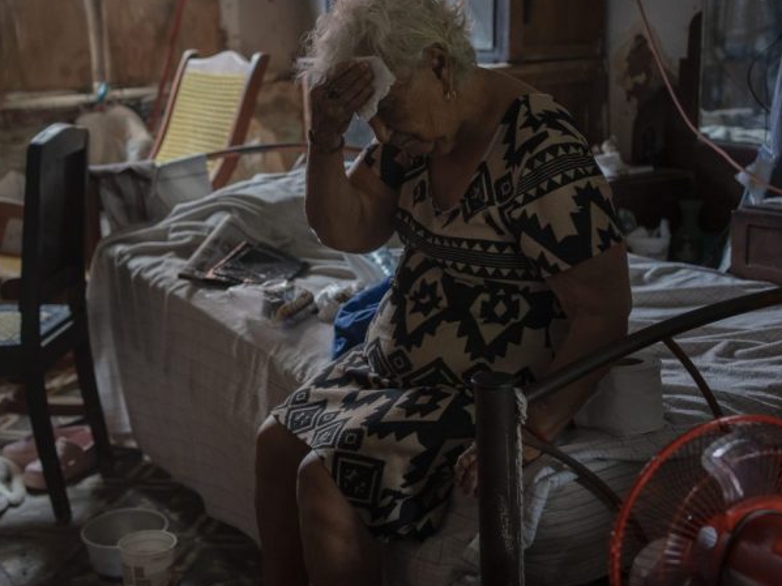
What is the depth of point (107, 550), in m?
2.328
